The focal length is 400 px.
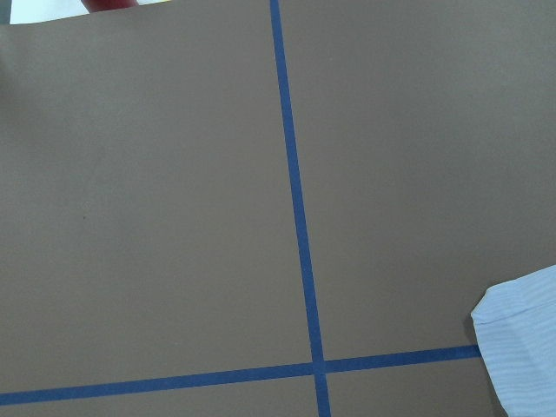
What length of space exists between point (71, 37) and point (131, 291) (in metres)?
0.303

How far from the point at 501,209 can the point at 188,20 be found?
0.379 metres

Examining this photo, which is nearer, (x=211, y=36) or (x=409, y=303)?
(x=409, y=303)

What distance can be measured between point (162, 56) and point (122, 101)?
66 millimetres

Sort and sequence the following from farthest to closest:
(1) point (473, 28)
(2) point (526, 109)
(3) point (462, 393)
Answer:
(1) point (473, 28) → (2) point (526, 109) → (3) point (462, 393)

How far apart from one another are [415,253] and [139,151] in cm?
28.8

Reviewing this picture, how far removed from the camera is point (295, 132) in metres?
0.404

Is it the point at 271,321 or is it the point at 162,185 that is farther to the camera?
the point at 162,185

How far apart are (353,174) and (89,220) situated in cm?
26.2

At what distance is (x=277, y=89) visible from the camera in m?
0.419

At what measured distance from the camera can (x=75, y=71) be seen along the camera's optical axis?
44.9 cm

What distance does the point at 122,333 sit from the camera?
0.367m

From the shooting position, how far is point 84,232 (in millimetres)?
397

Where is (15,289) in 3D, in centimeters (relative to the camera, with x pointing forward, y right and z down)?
(38.7, -25.3, 7.6)

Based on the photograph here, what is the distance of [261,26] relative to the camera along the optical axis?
0.441 m

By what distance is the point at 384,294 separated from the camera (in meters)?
0.355

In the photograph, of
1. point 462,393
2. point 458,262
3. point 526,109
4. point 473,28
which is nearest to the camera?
point 462,393

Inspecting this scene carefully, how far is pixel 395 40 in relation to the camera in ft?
1.382

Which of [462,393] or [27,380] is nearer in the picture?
[462,393]

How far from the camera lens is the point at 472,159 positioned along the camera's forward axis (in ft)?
1.246

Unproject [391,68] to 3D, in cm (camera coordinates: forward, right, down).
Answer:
(41.3, 11.5, -14.6)

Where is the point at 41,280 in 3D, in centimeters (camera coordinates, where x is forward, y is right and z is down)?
(38.7, -22.8, 6.7)

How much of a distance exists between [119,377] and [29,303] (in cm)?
11.5
